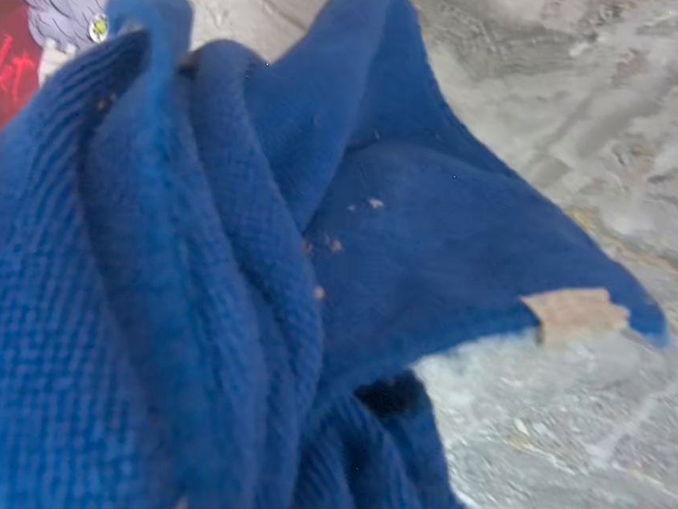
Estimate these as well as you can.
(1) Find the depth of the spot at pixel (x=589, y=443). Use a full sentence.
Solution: The distance between the lens and the spot at pixel (x=589, y=443) is 269 mm.
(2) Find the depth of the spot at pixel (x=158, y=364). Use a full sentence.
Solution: The distance between the camera and the spot at pixel (x=158, y=364) comes out to 59 mm.
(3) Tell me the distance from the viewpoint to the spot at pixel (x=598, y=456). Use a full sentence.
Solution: In camera coordinates, the spot at pixel (x=598, y=456) has a depth of 269 mm.
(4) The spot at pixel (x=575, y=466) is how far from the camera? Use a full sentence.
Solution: The distance from the camera to the spot at pixel (x=575, y=466) is 269 mm.
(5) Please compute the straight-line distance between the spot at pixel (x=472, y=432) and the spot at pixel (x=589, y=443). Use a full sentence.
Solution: The direct distance between the spot at pixel (x=472, y=432) and the spot at pixel (x=589, y=443) works out to 46 mm.
